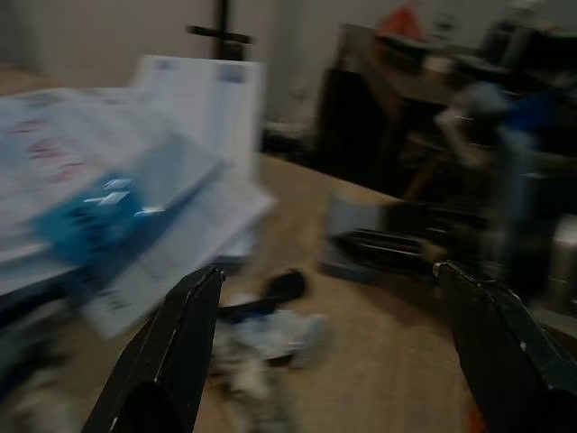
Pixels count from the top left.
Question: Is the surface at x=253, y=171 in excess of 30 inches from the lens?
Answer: No

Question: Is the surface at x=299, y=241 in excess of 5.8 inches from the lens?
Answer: Yes

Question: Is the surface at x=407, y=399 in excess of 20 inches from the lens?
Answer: No

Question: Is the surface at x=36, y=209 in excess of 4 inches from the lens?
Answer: Yes

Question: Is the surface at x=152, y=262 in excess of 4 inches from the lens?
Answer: Yes

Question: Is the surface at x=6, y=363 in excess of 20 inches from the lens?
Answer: No

